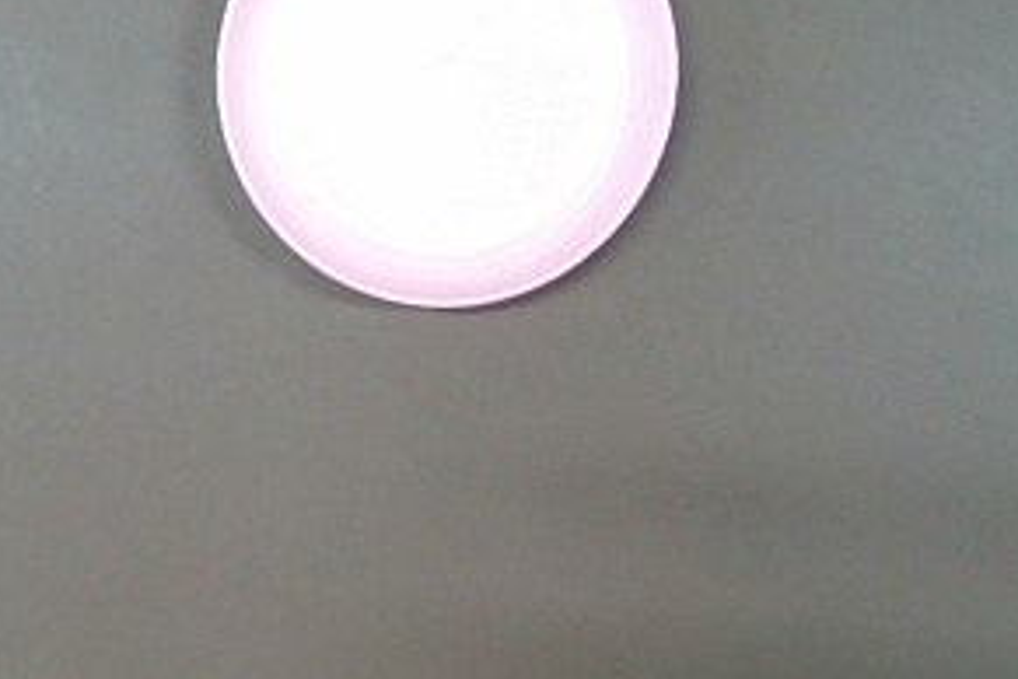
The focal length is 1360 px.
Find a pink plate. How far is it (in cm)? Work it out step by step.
Pixel: (453, 57)
Endpoints: (218, 73), (676, 73)
Apparent span = 676 − 218 = 458 px
Physical span ≈ 19.9 cm
Distance = focal length × physical span ÷ apparent span = 1360 × 19.9 ÷ 458 = 59.1 cm
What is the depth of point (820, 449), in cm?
62.3
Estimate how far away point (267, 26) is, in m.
0.599
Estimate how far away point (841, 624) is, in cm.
63.3
